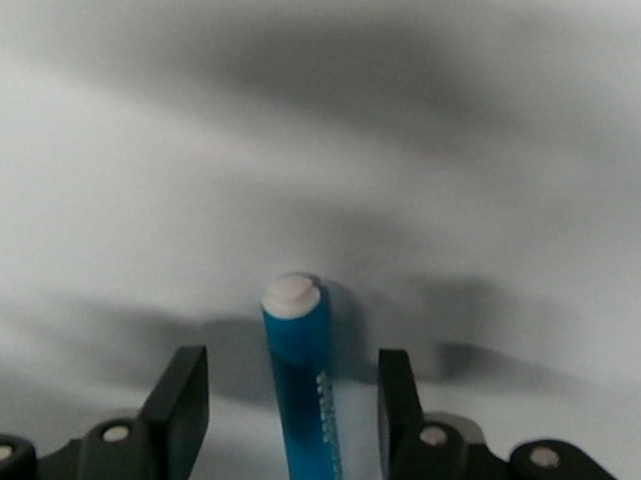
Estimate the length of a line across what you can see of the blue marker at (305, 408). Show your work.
Real size ≈ 1.4 cm
Edge pixels: (279, 411), (334, 406)
Apparent size = √((334 - 279)² + (411 - 406)²) = 55 px
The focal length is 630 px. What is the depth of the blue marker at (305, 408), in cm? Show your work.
Depth = focal length × real size / apparent size = 630 × 1.4 / 55 = 16.0 cm
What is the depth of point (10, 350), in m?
0.18
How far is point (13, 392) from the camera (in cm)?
18.5
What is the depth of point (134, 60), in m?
0.15
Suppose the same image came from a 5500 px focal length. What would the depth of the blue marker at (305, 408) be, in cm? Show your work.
Depth = focal length × real size / apparent size = 5500 × 1.4 / 55 = 140.0 cm
